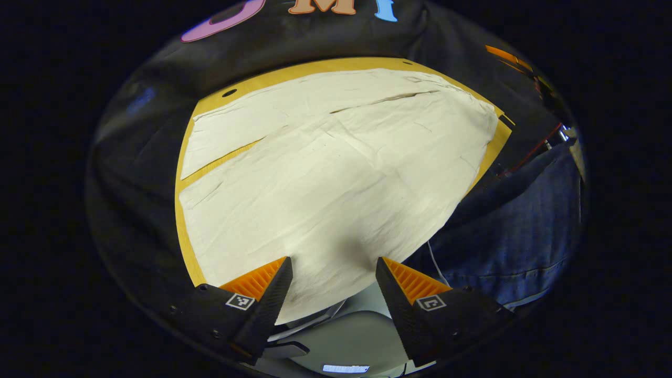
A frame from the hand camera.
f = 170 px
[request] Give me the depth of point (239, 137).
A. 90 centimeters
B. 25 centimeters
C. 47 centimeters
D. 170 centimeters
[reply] B
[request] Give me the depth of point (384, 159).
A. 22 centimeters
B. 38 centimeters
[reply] A
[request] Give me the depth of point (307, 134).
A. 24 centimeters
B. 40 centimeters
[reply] A
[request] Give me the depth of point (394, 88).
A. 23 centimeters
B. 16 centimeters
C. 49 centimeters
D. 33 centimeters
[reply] D
